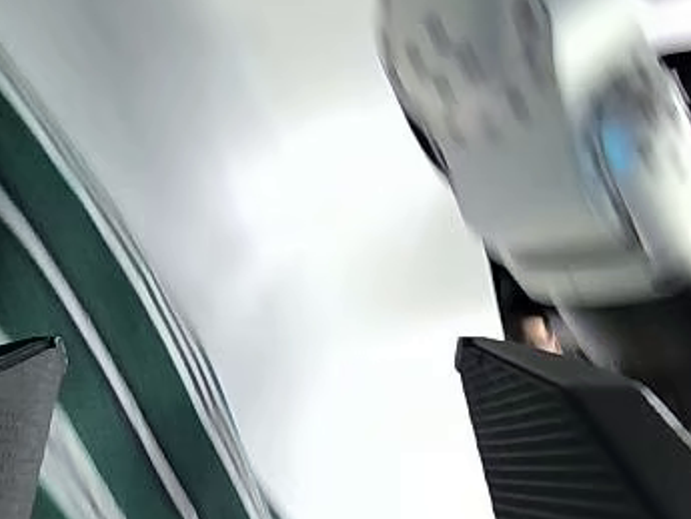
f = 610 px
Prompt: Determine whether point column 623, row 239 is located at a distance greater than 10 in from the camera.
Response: No.

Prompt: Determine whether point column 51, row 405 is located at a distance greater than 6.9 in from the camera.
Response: No.

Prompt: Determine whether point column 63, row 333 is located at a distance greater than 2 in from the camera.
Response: Yes.

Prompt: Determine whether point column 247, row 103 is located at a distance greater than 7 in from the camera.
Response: Yes.

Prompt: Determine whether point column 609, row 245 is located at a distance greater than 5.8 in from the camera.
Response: Yes.

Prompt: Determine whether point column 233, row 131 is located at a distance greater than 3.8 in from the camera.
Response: Yes.

